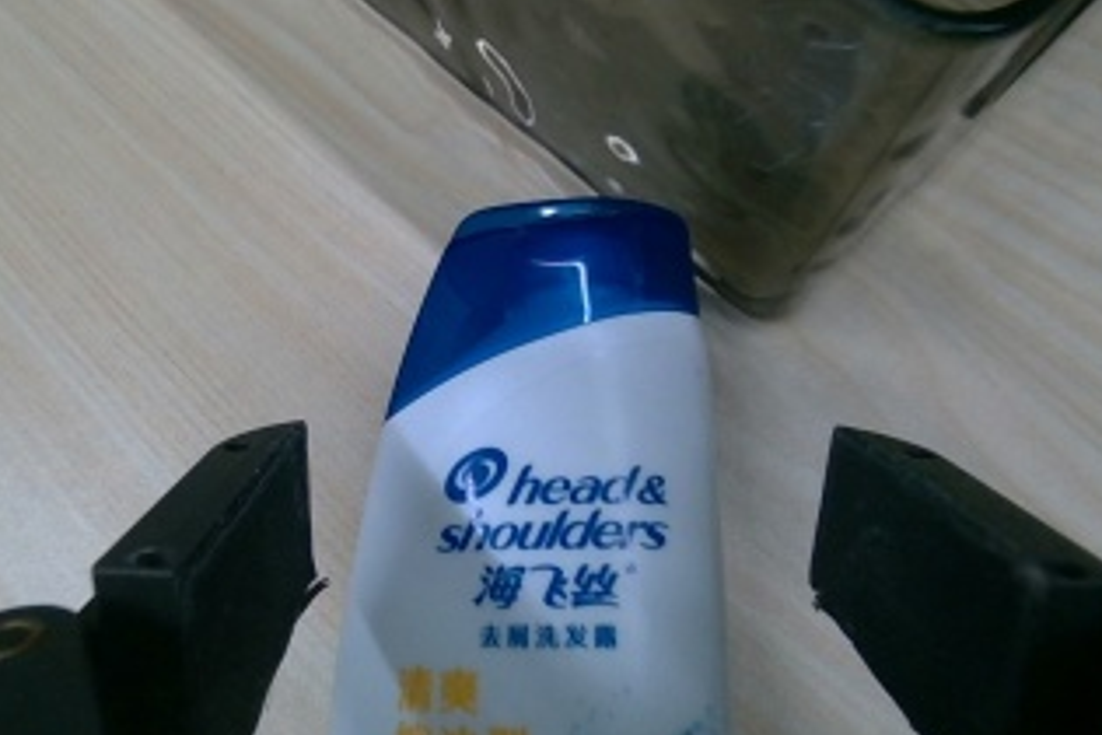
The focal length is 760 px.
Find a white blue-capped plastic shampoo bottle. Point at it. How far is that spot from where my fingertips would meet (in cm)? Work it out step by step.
Where the fingertips would meet: at (548, 457), depth: about 11.2 cm
White blue-capped plastic shampoo bottle: at (533, 677), depth: about 10.2 cm
Ahead = object depth - fingertip depth = 10.2 - 11.2 = -1.0 cm
Right of the fingertips: about -0.3 cm
Down from the fingertips: about 2.9 cm
Total distance = sqrt(ahead^2 + right^2 + down^2) = sqrt((-1.0)^2 + (-0.3)^2 + 2.9^2) = 3.1 cm
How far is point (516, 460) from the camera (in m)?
0.11
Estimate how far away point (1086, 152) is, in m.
0.16
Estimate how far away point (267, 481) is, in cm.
8.3
